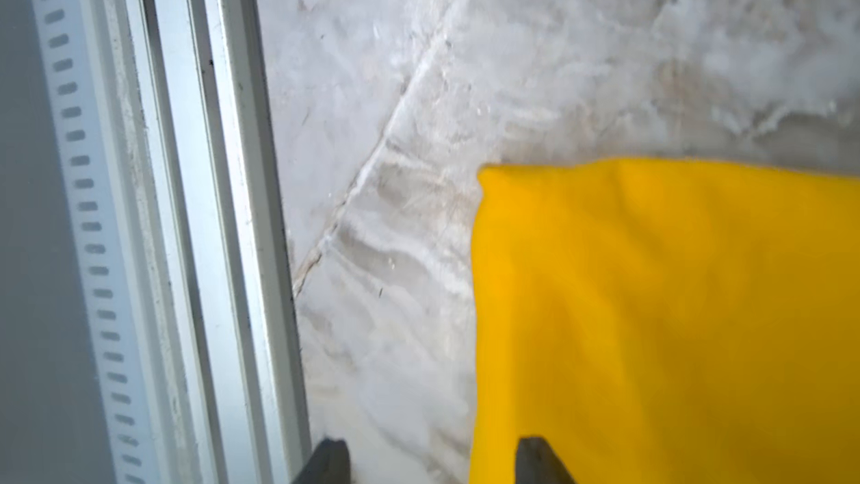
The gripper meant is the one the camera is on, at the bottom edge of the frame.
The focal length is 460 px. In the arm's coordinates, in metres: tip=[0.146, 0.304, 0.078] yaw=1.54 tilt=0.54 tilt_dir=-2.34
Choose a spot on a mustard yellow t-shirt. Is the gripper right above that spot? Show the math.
Mustard yellow t-shirt: pixel (784, 361)
Going straight down, the gripper lands at: (509, 351)
Gap right in the picture ≈ 0.071 m
Gap up in the picture ≈ 0.011 m, after correcting for the viewing angle (in raw pixels, the point is below the landing spot)
Picture right, in the arm's axes = (cos(yaw), sin(yaw)) = (cos(1.54), sin(1.54)) = (0.031, 1.000)
Picture up, in the arm's axes = (-sin(yaw), cos(yaw)) = (-1.000, 0.031)
Move = gap right * picture right + gap up * picture up = 0.071 * (0.031, 1.000) + 0.011 * (-1.000, 0.031) = (-0.009, 0.071) m
Goal = tip + move = (0.146, 0.304) + (-0.009, 0.071) = (0.137, 0.375) m
Length of the move = sqrt((-0.009)^2 + 0.071^2) = 0.072 m
Lined up (within 0.02 m)? 0.072 >= 0.02, so no
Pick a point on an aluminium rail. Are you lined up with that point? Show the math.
Aluminium rail: pixel (185, 149)
Going straight down, the gripper lands at: (509, 351)
Gap right in the picture ≈ -0.151 m
Gap up in the picture ≈ 0.057 m
Picture right, in the arm's axes = (cos(yaw), sin(yaw)) = (cos(1.54), sin(1.54)) = (0.031, 1.000)
Picture up, in the arm's axes = (-sin(yaw), cos(yaw)) = (-1.000, 0.031)
Move = gap right * picture right + gap up * picture up = -0.151 * (0.031, 1.000) + 0.057 * (-1.000, 0.031) = (-0.062, -0.149) m
Goal = tip + move = (0.146, 0.304) + (-0.062, -0.149) = (0.084, 0.155) m
Length of the move = sqrt((-0.062)^2 + (-0.149)^2) = 0.161 m
Lined up (within 0.02 m)? 0.161 >= 0.02, so no
